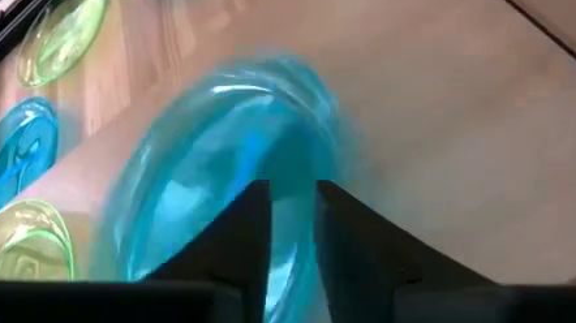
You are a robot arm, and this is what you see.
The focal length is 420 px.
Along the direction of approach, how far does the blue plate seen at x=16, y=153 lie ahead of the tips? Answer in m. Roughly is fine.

0.31

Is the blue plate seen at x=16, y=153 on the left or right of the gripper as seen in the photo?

left

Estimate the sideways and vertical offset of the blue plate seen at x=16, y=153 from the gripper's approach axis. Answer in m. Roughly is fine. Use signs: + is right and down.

[-0.27, 0.12]

